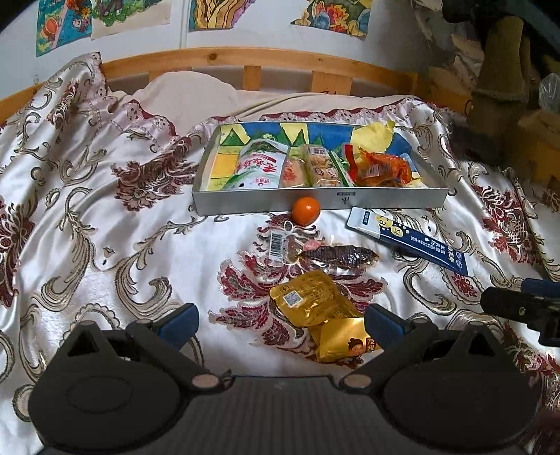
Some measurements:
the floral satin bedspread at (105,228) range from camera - 236 mm
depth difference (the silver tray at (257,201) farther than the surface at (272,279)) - 58 mm
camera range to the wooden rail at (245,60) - 547 mm
